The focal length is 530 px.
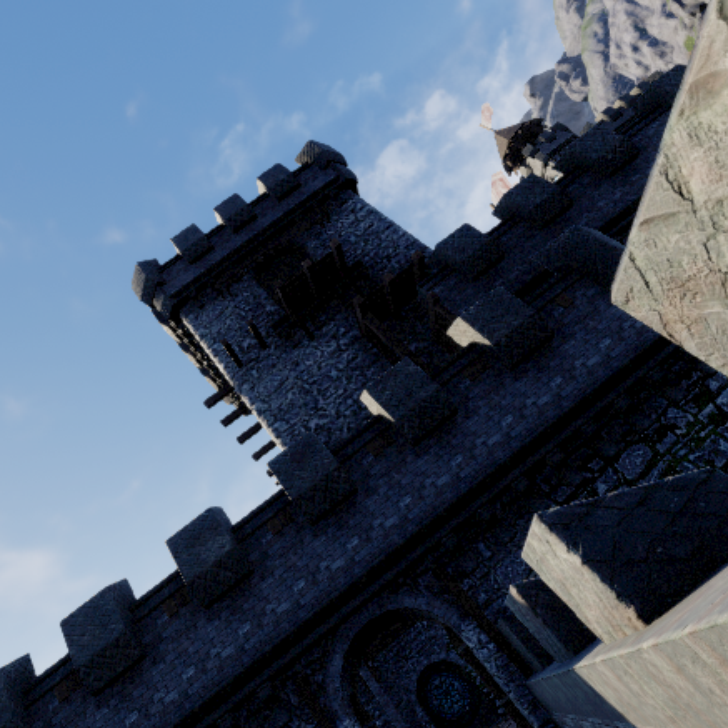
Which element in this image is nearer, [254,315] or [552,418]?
[552,418]

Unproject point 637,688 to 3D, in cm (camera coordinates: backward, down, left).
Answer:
(-377, 223, -184)

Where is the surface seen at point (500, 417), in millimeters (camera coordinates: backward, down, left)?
(-12746, 1268, -3054)

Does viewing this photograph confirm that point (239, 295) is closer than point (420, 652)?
Yes

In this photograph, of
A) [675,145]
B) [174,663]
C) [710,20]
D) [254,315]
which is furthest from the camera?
[254,315]

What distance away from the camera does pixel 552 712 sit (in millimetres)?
9038

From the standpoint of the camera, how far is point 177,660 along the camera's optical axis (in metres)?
10.8

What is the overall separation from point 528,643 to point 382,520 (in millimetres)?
3893

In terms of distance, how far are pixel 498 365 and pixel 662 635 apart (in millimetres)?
10742

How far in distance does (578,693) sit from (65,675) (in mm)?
10965

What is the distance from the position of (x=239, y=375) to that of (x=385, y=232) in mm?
8860

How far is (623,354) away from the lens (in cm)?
1312

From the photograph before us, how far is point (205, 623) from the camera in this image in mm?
11170

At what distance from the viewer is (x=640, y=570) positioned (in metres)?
3.91

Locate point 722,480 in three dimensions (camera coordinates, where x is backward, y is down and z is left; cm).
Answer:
(-417, 86, -255)

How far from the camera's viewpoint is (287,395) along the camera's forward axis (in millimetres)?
20038

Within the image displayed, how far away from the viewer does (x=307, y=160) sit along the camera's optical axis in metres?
26.5

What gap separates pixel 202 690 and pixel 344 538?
14.3ft

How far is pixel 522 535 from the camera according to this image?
11.7m

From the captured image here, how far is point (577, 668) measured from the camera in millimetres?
5010

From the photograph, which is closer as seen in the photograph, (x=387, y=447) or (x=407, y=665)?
(x=387, y=447)

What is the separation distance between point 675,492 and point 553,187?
17.1 meters

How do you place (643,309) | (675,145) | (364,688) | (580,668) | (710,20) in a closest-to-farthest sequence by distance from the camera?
(710,20) < (675,145) < (643,309) < (580,668) < (364,688)
